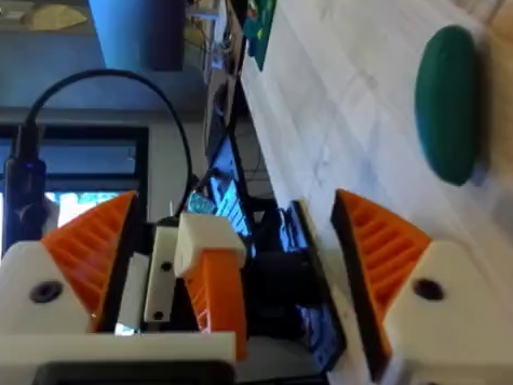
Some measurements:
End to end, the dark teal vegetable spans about 3.6 in.
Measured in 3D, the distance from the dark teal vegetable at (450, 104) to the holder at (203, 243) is 6.4 in.
